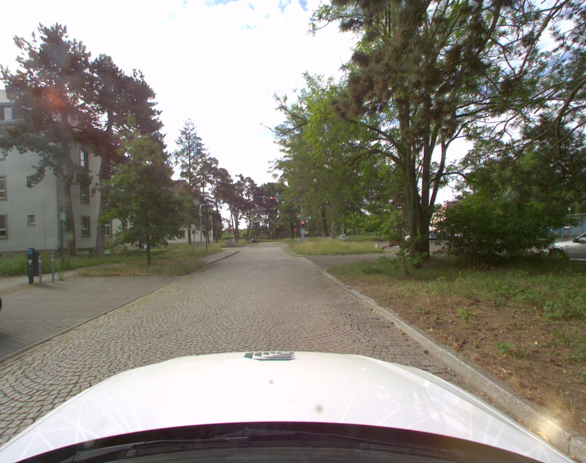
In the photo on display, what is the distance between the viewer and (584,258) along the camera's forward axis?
10.6 metres

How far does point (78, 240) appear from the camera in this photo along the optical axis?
2829cm

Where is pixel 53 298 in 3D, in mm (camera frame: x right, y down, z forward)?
(-7141, 1959, 8493)

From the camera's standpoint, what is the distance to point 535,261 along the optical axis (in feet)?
34.5

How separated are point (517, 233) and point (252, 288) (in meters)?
8.06

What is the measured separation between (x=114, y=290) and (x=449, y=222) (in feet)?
38.8

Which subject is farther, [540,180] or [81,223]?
[81,223]

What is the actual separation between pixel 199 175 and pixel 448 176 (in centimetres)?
5053

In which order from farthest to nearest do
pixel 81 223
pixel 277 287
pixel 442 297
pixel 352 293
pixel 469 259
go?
pixel 81 223
pixel 469 259
pixel 277 287
pixel 352 293
pixel 442 297

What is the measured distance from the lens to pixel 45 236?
25.2 m

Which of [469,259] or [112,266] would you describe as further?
[112,266]

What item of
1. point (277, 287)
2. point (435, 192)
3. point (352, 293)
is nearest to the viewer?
point (352, 293)

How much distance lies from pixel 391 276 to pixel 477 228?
10.0 feet

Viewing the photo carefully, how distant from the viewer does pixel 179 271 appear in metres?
14.1

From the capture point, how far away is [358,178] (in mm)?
13213

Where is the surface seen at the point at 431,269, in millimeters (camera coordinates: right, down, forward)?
(4595, 1274, 10873)

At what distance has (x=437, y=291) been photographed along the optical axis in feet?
20.1

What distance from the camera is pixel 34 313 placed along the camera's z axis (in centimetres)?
677

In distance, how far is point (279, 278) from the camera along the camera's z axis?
1147 centimetres

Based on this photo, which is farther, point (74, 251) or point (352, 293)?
point (74, 251)

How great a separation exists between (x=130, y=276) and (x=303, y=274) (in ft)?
26.2

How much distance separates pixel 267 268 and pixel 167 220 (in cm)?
581

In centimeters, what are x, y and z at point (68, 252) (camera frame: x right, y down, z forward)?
(-1799, 167, 2295)
